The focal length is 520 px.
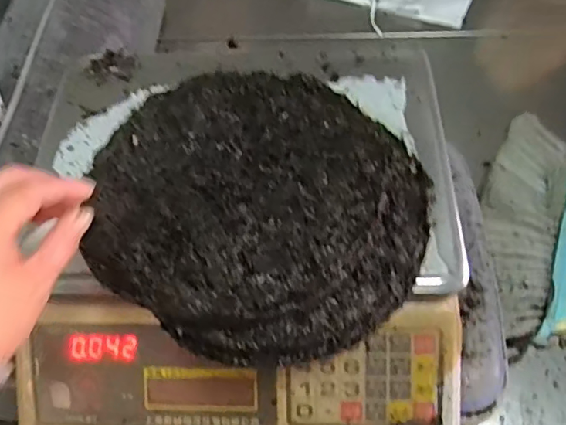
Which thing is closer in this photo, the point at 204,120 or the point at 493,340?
the point at 204,120

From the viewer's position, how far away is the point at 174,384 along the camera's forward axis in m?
0.39

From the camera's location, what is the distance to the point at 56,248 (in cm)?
27.7

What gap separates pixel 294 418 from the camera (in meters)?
0.38

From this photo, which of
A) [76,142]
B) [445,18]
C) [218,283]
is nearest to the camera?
[218,283]

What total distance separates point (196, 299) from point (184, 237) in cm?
4.4

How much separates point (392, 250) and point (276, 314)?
85mm

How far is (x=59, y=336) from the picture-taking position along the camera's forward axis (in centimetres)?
38.4

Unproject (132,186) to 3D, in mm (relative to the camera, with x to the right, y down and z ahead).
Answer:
(-103, -18, 356)

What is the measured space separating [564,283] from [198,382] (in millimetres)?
439

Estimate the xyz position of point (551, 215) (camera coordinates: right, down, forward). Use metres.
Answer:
(0.327, 0.003, 0.650)

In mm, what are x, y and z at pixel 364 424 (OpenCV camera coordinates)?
(59, 153, 381)

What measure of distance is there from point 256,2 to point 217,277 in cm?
77.6

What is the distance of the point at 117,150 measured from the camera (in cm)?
37.4

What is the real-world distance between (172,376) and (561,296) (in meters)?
0.45

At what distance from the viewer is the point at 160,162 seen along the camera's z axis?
36.5 centimetres

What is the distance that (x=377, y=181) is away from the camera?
1.118ft

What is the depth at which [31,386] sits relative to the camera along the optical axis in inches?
15.23

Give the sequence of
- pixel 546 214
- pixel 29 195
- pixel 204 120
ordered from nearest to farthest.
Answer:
pixel 29 195, pixel 204 120, pixel 546 214

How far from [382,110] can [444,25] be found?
1.872 feet

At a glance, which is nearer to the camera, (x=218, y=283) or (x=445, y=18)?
(x=218, y=283)

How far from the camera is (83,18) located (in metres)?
0.70

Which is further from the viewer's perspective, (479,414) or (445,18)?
(445,18)
